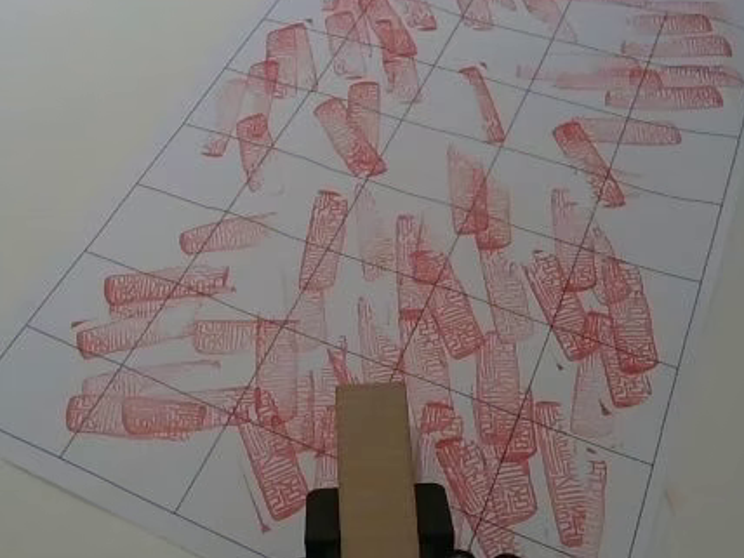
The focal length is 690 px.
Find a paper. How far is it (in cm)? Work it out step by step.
Pixel: (449, 179)
Opposite edges: (117, 193), (691, 337)
Size in the image = sqrt((691 - 117)**2 + (337 - 193)**2) = 592 px
Physical size ~ 18.5 cm
Distance = focal length * physical size / size in the image = 690 * 18.5 / 592 = 21.6 cm
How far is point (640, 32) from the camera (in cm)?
24.6
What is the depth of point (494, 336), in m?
0.197
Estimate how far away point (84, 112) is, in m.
0.244
